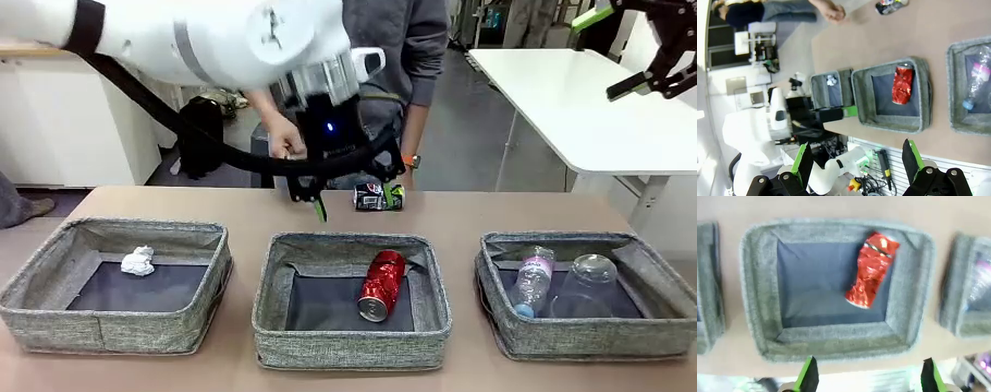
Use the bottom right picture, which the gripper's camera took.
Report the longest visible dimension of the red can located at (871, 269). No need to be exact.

117 mm.

